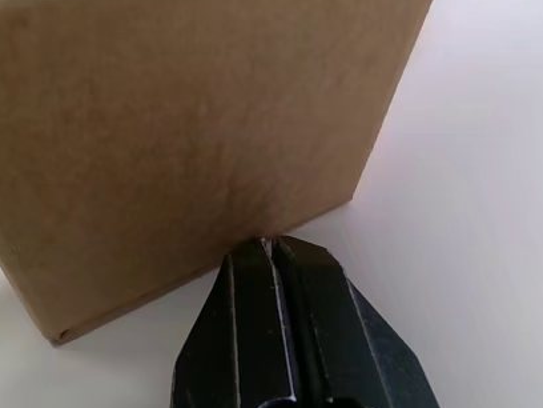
Tell which is farther away: the spot at pixel (316, 214) or the spot at pixel (188, 210).
Answer:
spot at pixel (316, 214)
Which sits further from the lens, the spot at pixel (124, 292) or the spot at pixel (252, 334)?
Answer:
spot at pixel (124, 292)
Estimate how far from the lens the spot at pixel (105, 160) is. Give it in cm.
Answer:
6.4
What distance separates the spot at pixel (116, 320) from the spot at pixel (124, 292)? Give it in cm.
Answer:
1.3
How far does the spot at pixel (116, 320) lie from the point of view of this shot? Give it in cm.
Answer:
9.8
Can you tell how far the spot at pixel (43, 314) is from the camera? Give it in cm.
Answer:
8.1
